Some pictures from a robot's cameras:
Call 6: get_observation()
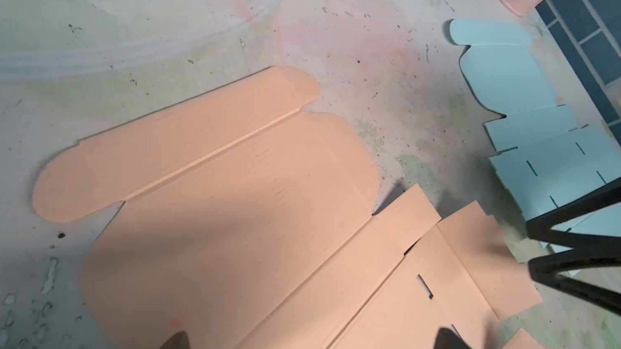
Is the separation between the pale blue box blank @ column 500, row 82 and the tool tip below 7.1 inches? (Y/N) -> N
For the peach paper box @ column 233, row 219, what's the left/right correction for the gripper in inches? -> Left: 1.9 inches
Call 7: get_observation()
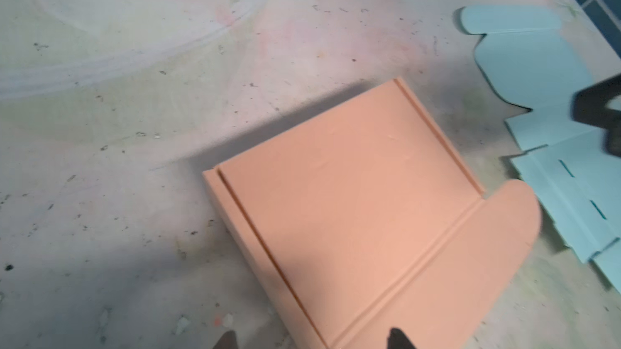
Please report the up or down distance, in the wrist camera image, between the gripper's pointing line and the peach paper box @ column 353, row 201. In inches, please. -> Up: 0.2 inches
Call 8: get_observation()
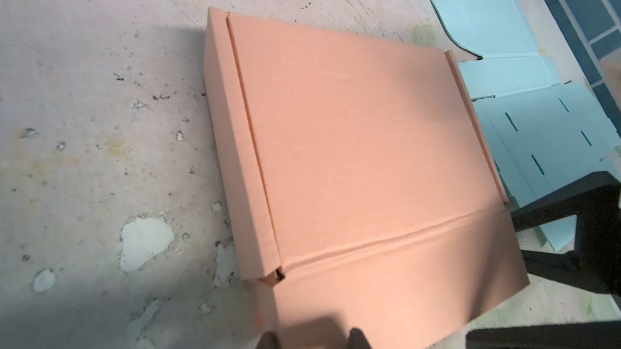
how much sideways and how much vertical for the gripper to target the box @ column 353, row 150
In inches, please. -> Right: 0.8 inches, then up: 1.8 inches
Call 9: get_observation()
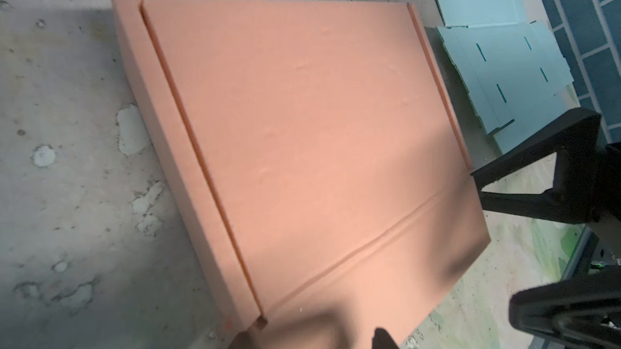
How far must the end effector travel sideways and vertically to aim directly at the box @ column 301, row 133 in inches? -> Left: 0.1 inches, then up: 2.1 inches
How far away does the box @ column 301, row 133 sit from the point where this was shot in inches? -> 4.2 inches
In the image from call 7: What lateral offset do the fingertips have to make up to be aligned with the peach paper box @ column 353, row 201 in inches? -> Right: 1.0 inches
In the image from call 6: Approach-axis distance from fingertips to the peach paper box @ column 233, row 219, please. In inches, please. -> 3.8 inches
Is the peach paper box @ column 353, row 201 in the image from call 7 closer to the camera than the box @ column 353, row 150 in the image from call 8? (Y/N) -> N
